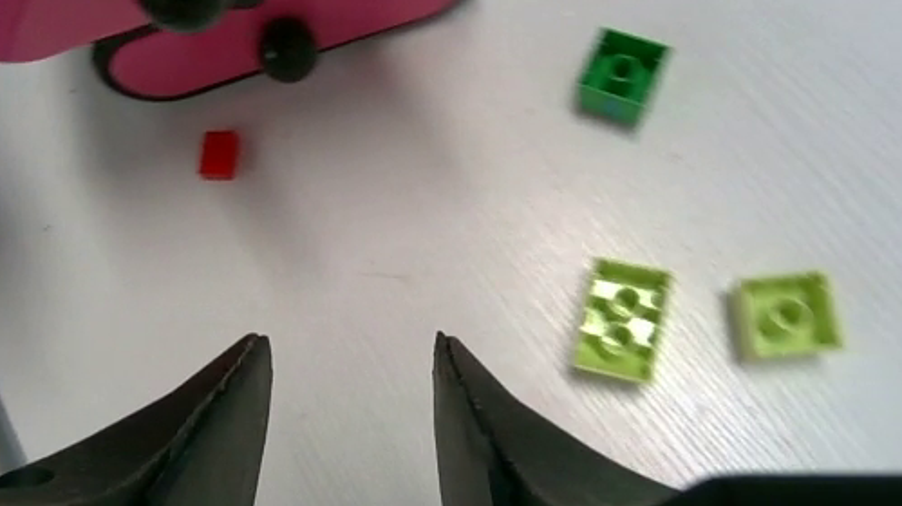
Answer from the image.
* **the small dark green lego @ column 619, row 82 L/R of the gripper:** right
* **lateral gap from the fingertips to the red lego @ column 221, row 145 (cm; count right as positive):** -7.8
* **the red lego @ column 221, row 145 distance along gripper axis (cm):** 20.4
* **the small dark green lego @ column 619, row 82 axial distance ahead of gripper (cm):** 18.4
